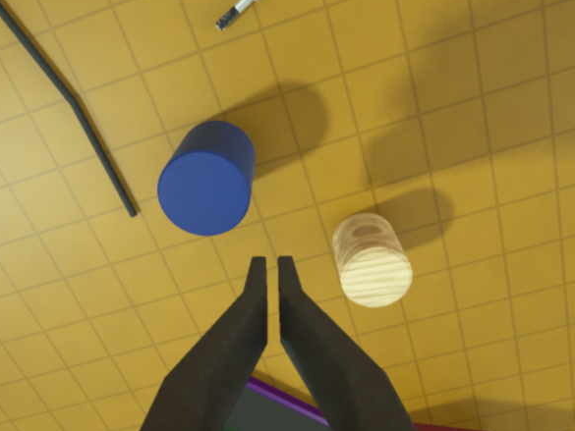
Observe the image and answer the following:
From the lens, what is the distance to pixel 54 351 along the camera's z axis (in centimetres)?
23.3

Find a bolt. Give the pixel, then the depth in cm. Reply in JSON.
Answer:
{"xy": [239, 7], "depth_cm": 16.6}

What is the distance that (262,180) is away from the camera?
0.198 m

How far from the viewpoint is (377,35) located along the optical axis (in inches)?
6.92

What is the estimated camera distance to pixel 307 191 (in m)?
0.200

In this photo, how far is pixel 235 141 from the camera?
6.68 inches

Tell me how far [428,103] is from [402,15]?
1.34 inches

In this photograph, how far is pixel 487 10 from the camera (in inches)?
6.82

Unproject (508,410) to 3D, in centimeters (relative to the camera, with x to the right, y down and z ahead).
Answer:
(11.6, 10.3, 25.4)

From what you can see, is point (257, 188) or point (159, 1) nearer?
point (159, 1)

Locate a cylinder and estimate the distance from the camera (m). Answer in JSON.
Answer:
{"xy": [208, 179], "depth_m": 0.154}

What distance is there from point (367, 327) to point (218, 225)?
0.347ft

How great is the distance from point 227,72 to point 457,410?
0.207m

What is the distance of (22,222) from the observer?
204 millimetres

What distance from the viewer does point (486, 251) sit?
8.43 inches

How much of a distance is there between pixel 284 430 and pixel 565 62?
0.686 ft

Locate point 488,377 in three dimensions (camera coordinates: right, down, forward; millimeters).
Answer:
(102, 82, 244)
